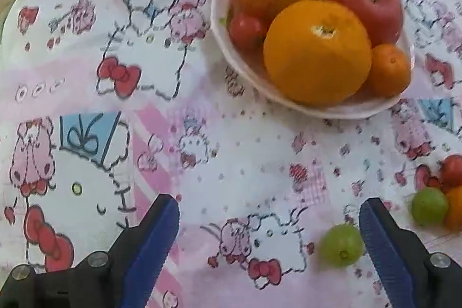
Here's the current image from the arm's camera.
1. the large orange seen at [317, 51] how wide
7.7 centimeters
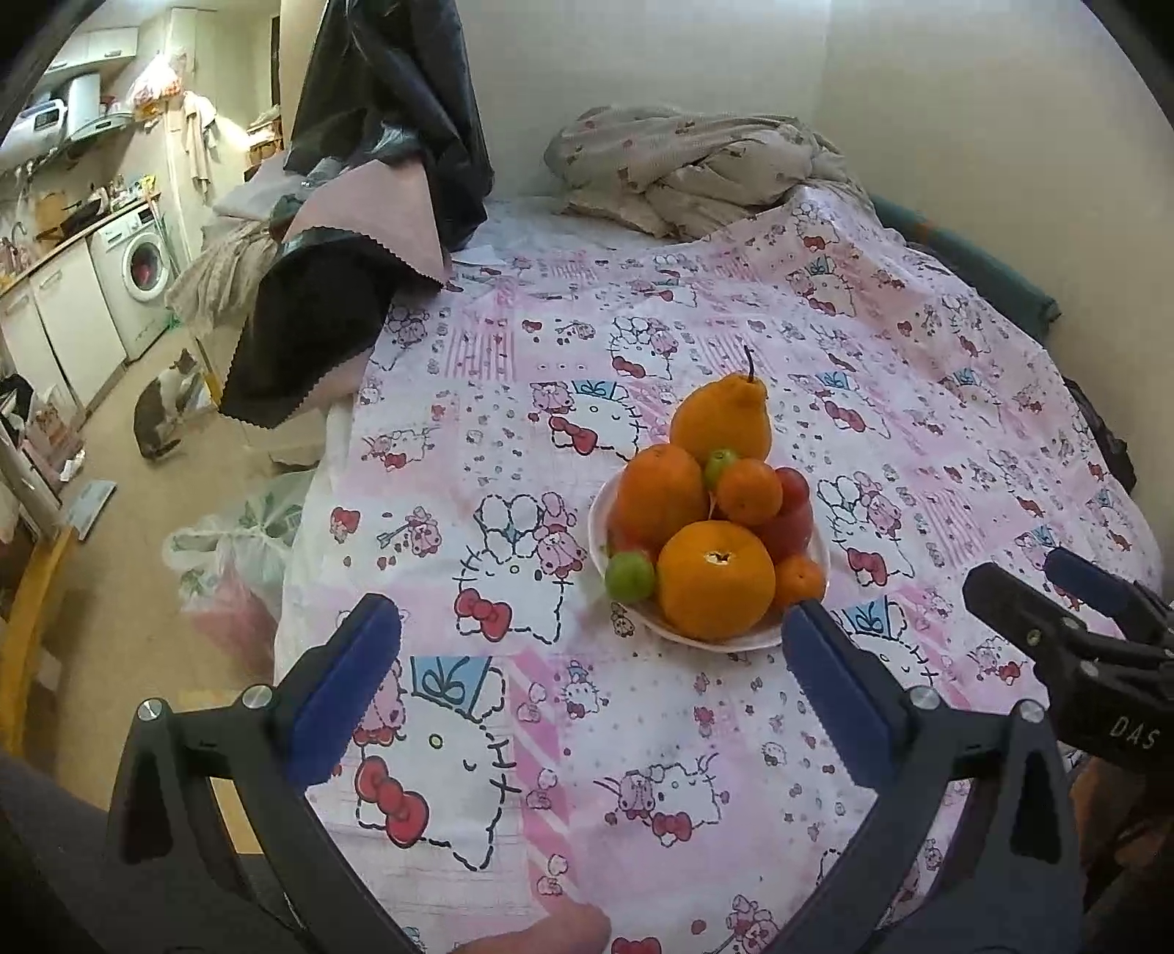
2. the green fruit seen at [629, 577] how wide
3.2 centimeters
